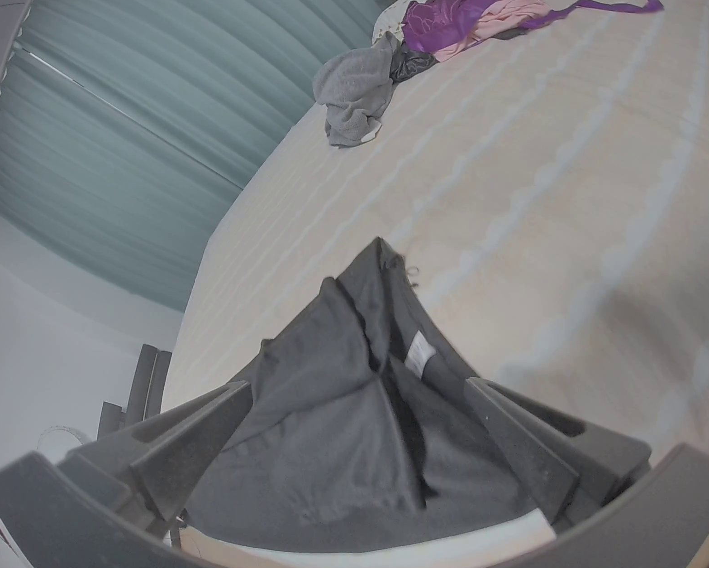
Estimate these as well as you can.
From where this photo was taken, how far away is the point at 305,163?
Approx. 524 millimeters
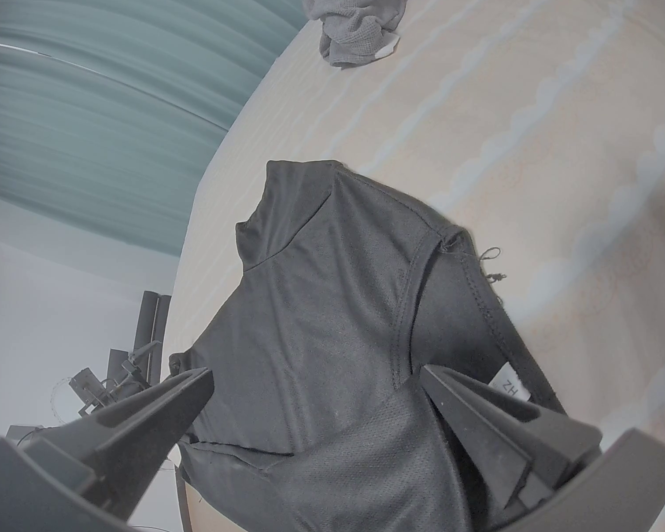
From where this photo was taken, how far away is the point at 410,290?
Approx. 133 millimeters
